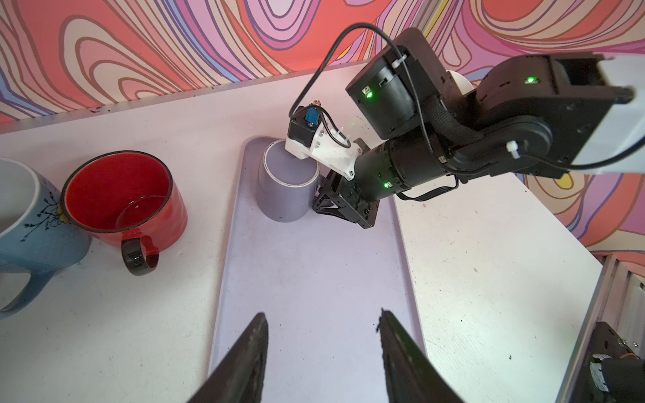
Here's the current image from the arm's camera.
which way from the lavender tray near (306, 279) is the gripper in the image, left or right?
Right
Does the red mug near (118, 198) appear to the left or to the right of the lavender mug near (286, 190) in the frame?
Left
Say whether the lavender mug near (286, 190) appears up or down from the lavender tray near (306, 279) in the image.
Up
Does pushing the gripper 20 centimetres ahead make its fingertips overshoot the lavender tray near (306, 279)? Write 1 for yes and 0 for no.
1
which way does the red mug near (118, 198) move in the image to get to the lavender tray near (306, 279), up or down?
Down
